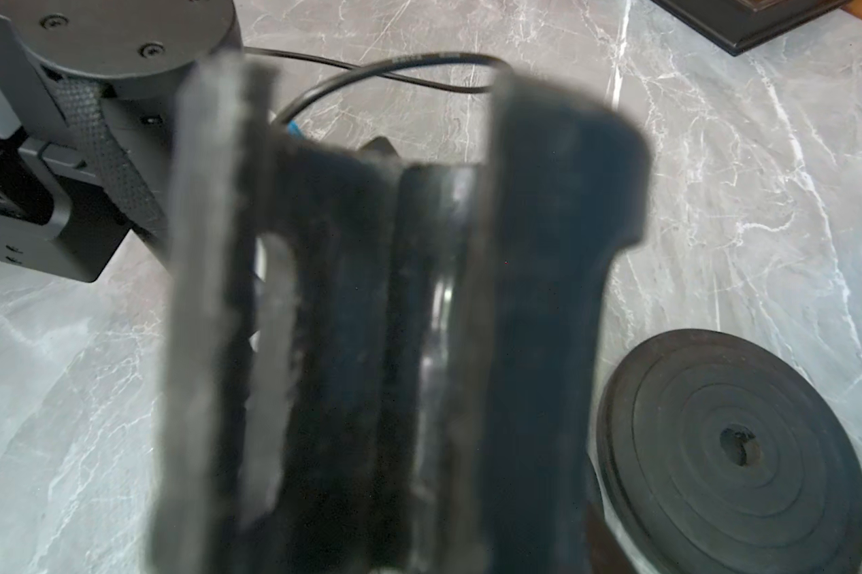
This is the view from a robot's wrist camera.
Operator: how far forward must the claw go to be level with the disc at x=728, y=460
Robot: Around 72 millimeters
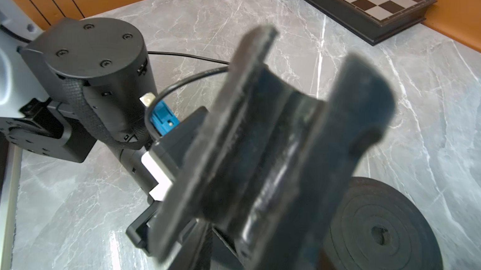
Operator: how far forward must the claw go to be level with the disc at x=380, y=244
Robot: Around 56 millimeters
